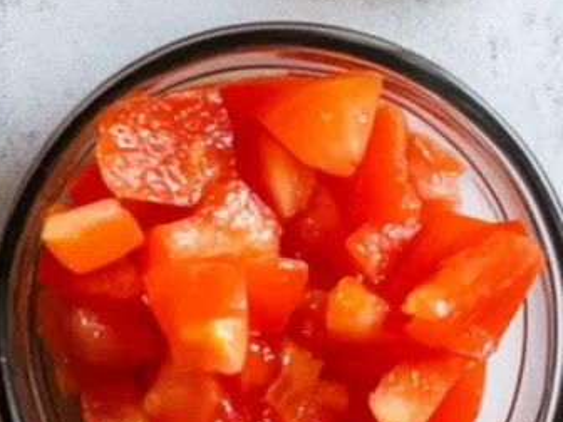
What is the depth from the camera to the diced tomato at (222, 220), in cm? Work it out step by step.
Opposite edges: (149, 234), (280, 232)
Physical size across the line of sight ≈ 2.9 cm
Apparent size = √((280 − 149)² + (234 − 232)²) = 131 px
Focal length ≈ 2980 px
Distance = focal length × physical size / apparent size = 2980 × 2.9 / 131 = 66.0 cm
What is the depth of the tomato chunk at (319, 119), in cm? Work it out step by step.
Opposite edges: (257, 112), (377, 112)
Physical size across the line of sight ≈ 2.6 cm
Apparent size = 377 − 257 = 120 px
Distance = focal length × physical size / apparent size = 2980 × 2.6 / 120 = 64.6 cm
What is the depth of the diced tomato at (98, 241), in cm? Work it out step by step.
Opposite edges: (49, 253), (133, 217)
Physical size across the line of sight ≈ 2.0 cm
Apparent size = √((133 − 49)² + (253 − 217)²) = 91 px
Distance = focal length × physical size / apparent size = 2980 × 2.0 / 91 = 65.5 cm
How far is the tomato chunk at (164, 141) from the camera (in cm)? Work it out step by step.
Opposite edges: (95, 148), (233, 148)
Physical size across the line of sight ≈ 3.1 cm
Apparent size = 233 − 95 = 138 px
Distance = focal length × physical size / apparent size = 2980 × 3.1 / 138 = 66.9 cm
